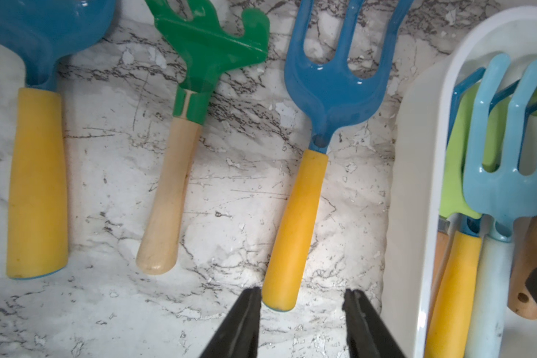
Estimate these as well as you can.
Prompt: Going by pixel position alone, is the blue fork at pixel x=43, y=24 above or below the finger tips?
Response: In the photo, the blue fork at pixel x=43, y=24 is above the finger tips.

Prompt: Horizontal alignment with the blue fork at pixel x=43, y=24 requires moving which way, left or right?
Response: Should be left.

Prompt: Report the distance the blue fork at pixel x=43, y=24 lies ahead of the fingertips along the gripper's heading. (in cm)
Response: About 9.8 cm.

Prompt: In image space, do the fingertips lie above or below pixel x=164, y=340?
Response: In the image, the fingertips are above pixel x=164, y=340.

